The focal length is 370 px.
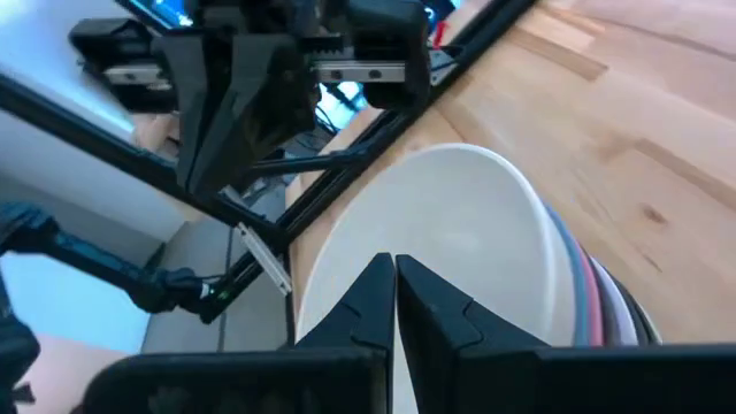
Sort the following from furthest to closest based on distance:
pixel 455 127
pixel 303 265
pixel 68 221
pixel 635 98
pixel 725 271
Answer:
pixel 68 221 > pixel 303 265 > pixel 455 127 > pixel 635 98 > pixel 725 271

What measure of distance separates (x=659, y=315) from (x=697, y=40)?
0.872 feet

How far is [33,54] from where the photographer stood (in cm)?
346.9

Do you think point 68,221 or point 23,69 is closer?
point 23,69

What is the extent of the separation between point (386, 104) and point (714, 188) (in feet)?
0.878

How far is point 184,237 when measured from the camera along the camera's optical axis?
4662 mm

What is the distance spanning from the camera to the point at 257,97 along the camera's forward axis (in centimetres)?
17.3

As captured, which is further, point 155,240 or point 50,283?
point 155,240

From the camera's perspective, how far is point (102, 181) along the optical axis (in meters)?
4.140

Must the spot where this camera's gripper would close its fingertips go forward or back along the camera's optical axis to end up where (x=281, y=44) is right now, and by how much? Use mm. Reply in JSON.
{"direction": "forward", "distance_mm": 60}

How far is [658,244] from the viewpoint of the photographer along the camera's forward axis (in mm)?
291

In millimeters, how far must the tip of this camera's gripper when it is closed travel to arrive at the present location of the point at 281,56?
119

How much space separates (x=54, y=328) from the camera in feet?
10.743

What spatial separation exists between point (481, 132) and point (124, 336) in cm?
422.7

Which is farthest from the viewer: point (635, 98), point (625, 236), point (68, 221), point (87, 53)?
point (68, 221)

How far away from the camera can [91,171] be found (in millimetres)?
4056

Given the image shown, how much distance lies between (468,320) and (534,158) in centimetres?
39.4

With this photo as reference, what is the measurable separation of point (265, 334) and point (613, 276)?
229.0 centimetres

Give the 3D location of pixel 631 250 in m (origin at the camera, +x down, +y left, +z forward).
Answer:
(0.036, -0.217, 0.303)

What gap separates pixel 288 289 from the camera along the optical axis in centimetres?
65.0

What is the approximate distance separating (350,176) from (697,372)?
2.096 feet

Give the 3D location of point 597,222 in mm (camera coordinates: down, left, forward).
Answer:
(15, -207, 333)

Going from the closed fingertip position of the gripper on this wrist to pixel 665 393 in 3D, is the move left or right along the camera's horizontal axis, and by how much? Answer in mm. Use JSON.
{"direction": "right", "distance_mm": 19}

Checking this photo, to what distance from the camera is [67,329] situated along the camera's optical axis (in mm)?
3336

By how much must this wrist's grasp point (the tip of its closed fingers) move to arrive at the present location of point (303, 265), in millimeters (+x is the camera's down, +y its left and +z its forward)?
(86, 122, 551)

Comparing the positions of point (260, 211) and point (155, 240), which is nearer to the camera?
point (260, 211)

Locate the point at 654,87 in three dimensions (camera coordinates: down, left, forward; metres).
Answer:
(-0.113, -0.277, 0.356)
